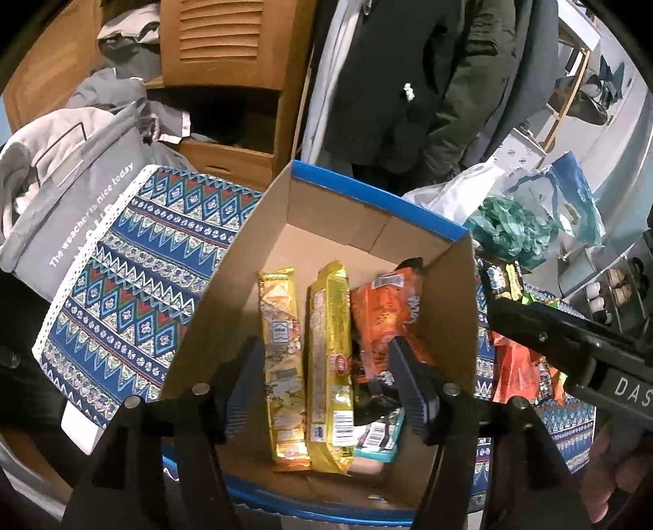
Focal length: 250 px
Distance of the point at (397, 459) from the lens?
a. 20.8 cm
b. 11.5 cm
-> a
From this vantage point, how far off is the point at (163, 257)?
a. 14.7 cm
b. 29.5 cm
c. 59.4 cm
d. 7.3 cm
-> b
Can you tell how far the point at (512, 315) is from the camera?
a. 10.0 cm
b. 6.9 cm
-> a
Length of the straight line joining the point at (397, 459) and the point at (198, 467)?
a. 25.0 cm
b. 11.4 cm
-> a
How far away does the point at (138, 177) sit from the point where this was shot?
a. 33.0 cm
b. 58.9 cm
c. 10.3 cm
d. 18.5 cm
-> a
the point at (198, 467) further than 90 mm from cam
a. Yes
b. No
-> b
